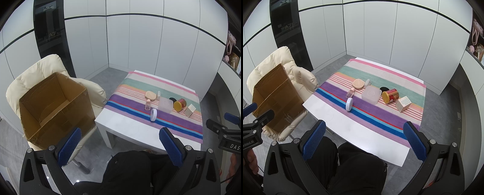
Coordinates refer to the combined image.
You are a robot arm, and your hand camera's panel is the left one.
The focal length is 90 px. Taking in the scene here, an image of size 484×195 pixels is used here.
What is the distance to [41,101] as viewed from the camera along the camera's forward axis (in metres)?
0.385

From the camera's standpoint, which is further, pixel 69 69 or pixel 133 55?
pixel 133 55

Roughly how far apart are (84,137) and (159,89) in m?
0.527

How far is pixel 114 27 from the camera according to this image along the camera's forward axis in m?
1.168

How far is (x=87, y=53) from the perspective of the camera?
3.924ft

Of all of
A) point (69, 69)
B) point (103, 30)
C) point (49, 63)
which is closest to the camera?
point (49, 63)

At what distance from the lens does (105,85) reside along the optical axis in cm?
135.6

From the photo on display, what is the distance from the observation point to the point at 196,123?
0.376m

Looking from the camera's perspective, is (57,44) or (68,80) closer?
(68,80)

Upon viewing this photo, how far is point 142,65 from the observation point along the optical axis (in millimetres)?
1381

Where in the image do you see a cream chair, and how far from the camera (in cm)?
(44, 70), 47.3 cm

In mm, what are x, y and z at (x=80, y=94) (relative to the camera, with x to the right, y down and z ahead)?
(-128, -13, 283)

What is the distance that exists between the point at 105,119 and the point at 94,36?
1306 mm

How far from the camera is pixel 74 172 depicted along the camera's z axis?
52.2 cm

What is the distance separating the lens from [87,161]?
0.615m

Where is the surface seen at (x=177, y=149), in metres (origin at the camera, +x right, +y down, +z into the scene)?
(0.051, 0.046, 0.061)

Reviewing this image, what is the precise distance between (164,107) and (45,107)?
677 millimetres

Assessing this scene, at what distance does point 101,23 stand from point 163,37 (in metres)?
0.947
